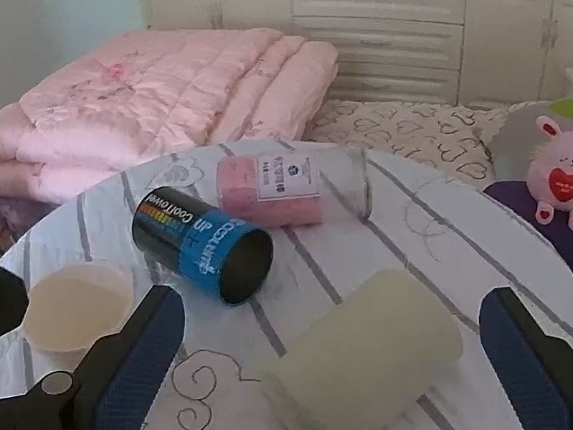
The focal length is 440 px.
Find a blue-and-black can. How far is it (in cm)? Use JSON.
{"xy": [216, 250], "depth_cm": 30.3}
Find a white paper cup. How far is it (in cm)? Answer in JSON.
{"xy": [77, 305], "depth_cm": 21.3}
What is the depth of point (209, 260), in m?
0.30
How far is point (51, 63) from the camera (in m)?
2.38
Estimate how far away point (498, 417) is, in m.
0.24
